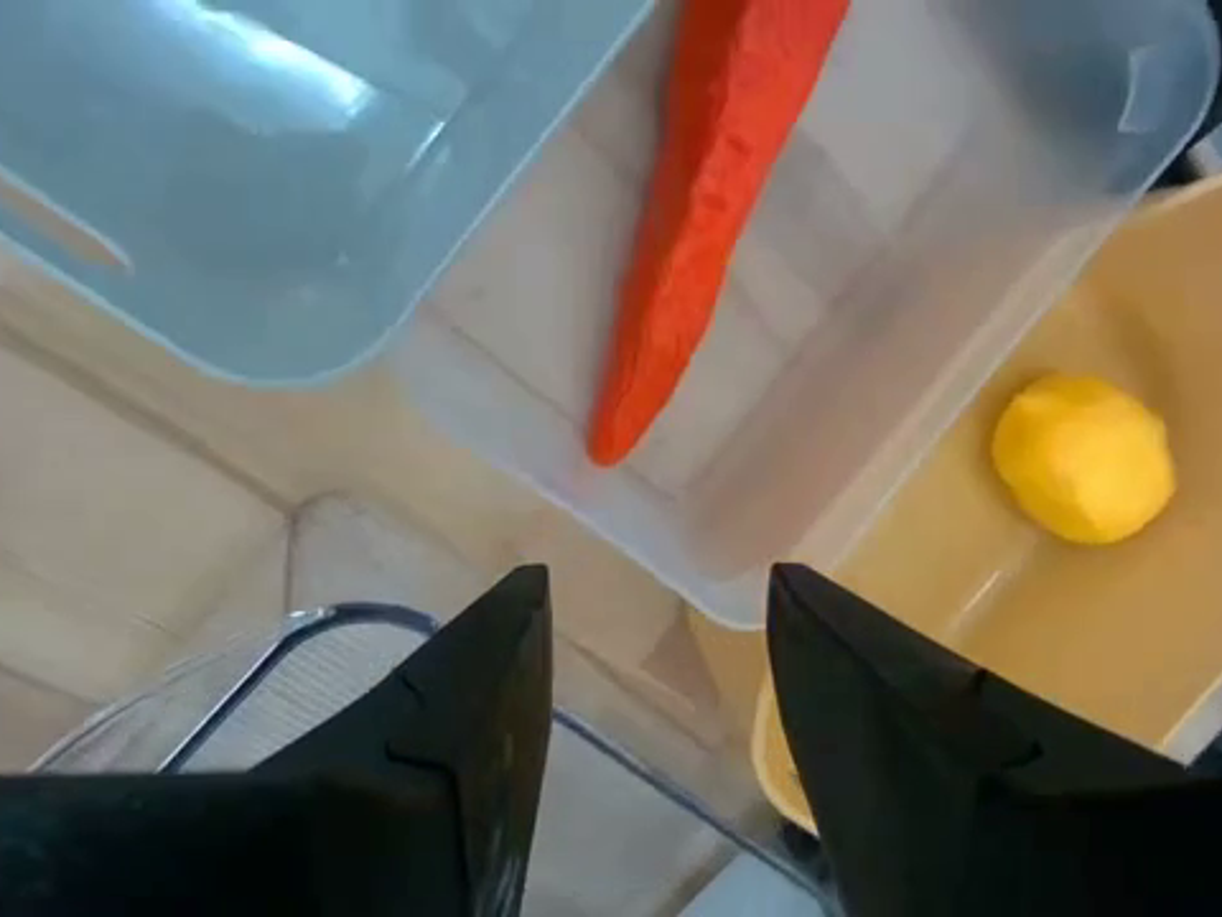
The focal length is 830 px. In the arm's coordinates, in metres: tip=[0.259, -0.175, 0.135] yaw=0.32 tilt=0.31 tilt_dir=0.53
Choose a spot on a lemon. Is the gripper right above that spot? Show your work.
Lemon: at (1083, 459)
Going straight down, the gripper lands at: (477, 391)
Error right in the picture ≈ 0.187 m
Error up in the picture ≈ -0.026 m
Picture right, in the arm's axes = (cos(yaw), sin(yaw)) = (cos(0.32), sin(0.32)) = (0.949, 0.315)
Picture up, in the arm's axes = (-sin(yaw), cos(yaw)) = (-0.315, 0.949)
Move = error right * picture right + error up * picture up = 0.187 * (0.949, 0.315) + (-0.026) * (-0.315, 0.949) = (0.186, 0.034) m
Goal = tip + move = (0.259, -0.175) + (0.186, 0.034) = (0.445, -0.141) m
Length of the move = sqrt(0.186^2 + 0.034^2) = 0.189 m
Lined up (within 0.02 m)? 0.189 >= 0.02, so no
